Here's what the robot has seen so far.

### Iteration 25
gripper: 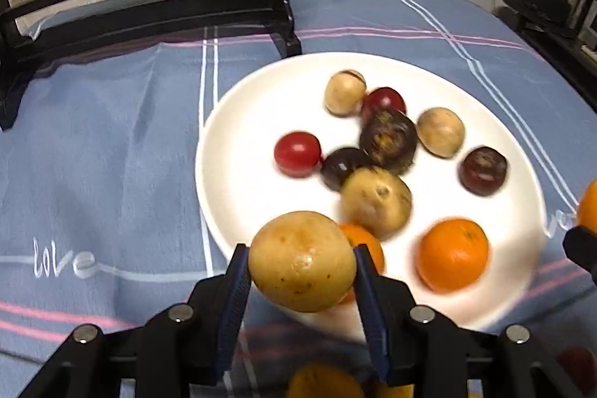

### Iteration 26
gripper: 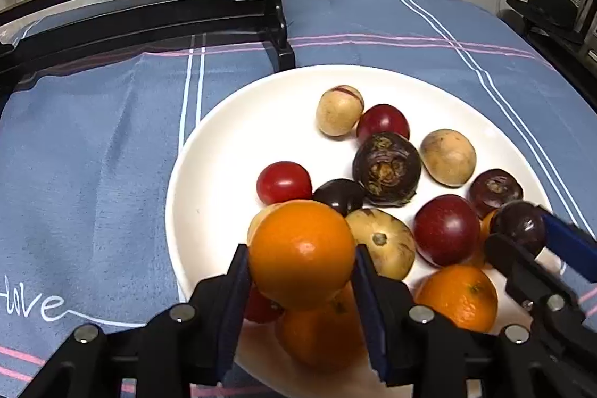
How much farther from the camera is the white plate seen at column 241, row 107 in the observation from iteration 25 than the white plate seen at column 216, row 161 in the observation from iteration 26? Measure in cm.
3.8 cm

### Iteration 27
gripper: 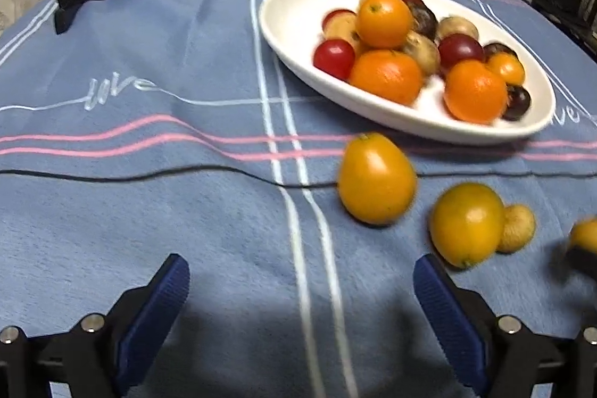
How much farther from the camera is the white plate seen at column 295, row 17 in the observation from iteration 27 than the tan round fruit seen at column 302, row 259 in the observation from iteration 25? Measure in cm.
16.7 cm
